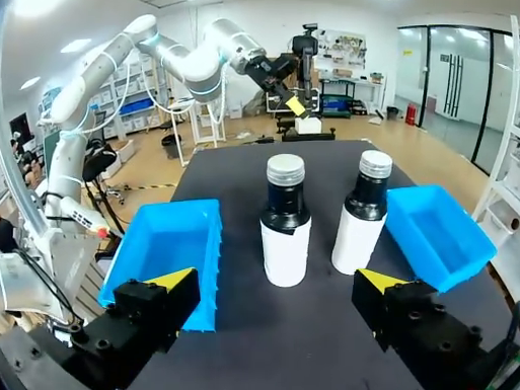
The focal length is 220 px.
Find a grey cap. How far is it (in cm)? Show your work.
Pixel: (287, 170)
Edges: (267, 170), (304, 170)
Apparent size = 304 - 267 = 37 px
Real size ≈ 3.8 cm
Depth = focal length · real size / apparent size = 220 · 3.8 / 37 = 22.6 cm
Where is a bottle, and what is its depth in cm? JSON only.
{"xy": [363, 216], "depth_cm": 25.9}
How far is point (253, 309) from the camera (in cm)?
27.9
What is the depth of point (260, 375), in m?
0.20
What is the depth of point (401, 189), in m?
0.40
